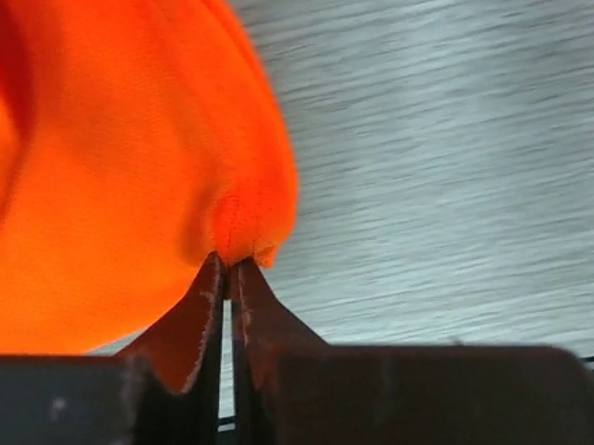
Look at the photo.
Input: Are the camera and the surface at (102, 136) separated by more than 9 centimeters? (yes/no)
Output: yes
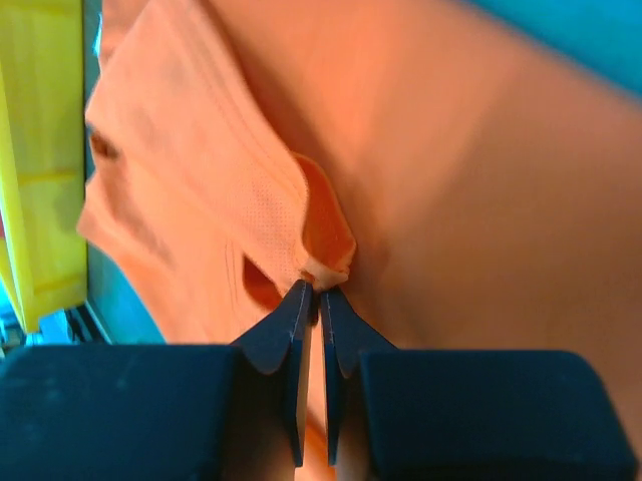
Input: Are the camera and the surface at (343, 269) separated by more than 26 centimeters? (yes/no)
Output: no
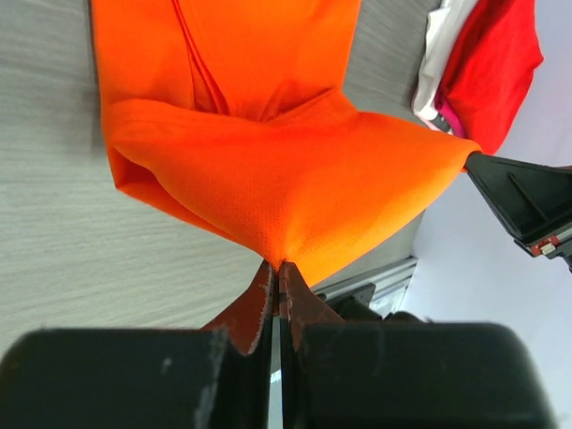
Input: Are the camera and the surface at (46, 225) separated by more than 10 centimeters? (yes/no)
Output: yes
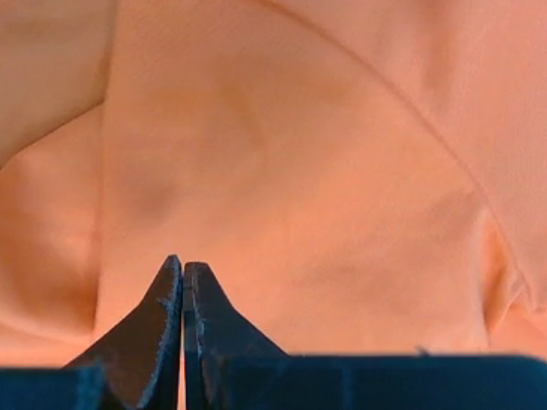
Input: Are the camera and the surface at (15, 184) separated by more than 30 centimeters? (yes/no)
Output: no
